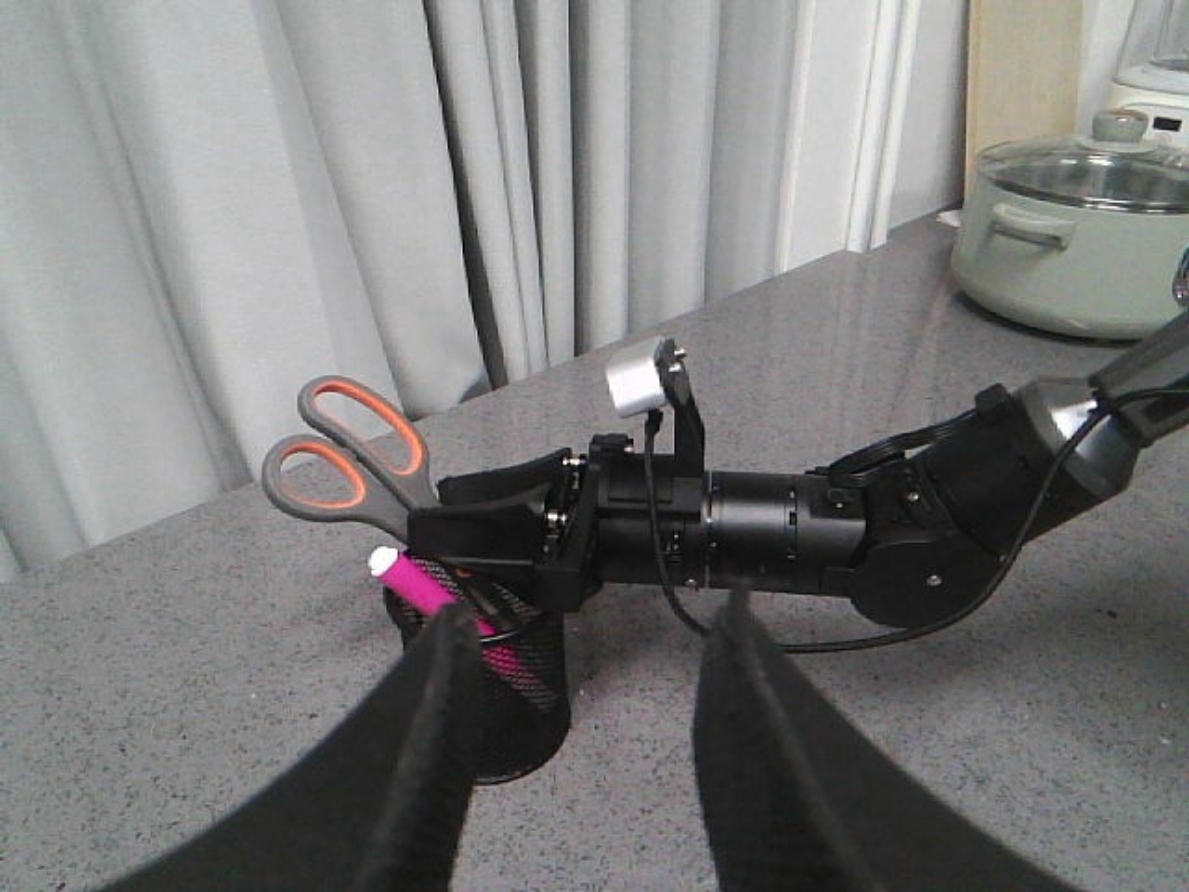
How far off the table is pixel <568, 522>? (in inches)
5.4

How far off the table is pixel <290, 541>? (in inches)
0.0

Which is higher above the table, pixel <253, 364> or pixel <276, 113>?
pixel <276, 113>

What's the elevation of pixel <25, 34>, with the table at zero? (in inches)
12.3

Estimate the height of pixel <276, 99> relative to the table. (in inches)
10.4

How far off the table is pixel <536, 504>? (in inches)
5.5

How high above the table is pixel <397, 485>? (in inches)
5.3

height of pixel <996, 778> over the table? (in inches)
0.0

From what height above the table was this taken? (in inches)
15.1

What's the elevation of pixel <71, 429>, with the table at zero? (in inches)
3.4

